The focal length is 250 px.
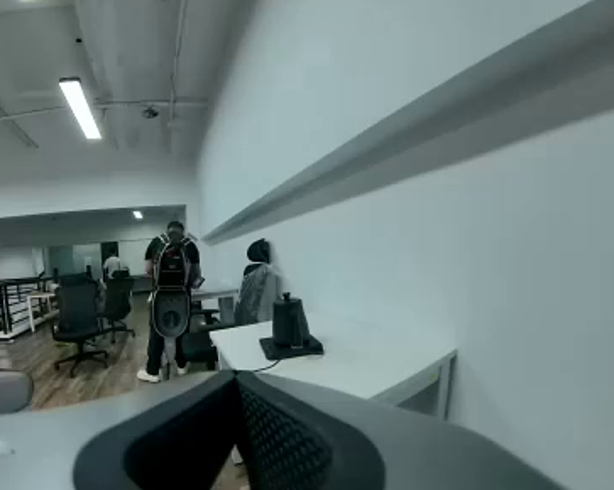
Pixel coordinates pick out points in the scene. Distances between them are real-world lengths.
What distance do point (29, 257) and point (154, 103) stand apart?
468.7cm

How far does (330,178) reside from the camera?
1.299m

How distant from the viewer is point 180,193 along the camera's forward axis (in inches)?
158.14

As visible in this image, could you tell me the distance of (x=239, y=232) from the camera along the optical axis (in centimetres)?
266.8

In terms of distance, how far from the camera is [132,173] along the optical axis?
3.610 m

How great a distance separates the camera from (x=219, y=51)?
215.0 centimetres

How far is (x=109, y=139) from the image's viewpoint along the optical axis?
3120mm

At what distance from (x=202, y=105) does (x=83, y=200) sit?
8.580 ft

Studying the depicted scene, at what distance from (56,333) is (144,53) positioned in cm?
324.7

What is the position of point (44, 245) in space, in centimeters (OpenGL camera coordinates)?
(-554.3, -1.3, -365.2)

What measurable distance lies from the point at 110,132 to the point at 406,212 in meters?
4.213

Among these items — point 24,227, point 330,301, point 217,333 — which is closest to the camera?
point 217,333

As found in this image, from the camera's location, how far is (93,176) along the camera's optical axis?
325.4cm

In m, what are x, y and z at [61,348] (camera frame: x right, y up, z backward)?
(-3.475, -1.578, -2.459)

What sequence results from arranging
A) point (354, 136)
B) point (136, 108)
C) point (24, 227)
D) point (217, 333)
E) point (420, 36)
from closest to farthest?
point (420, 36) < point (354, 136) < point (217, 333) < point (136, 108) < point (24, 227)

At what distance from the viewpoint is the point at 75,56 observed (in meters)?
1.642

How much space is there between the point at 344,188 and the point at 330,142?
0.268m

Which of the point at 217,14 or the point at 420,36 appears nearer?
the point at 420,36

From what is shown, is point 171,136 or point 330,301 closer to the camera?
point 330,301

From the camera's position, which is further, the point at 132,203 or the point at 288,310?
the point at 132,203

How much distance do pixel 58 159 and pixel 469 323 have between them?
544.0 cm

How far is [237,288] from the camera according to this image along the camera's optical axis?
9.512ft

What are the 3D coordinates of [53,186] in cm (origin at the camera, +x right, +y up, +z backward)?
(-415.5, 102.5, -286.8)
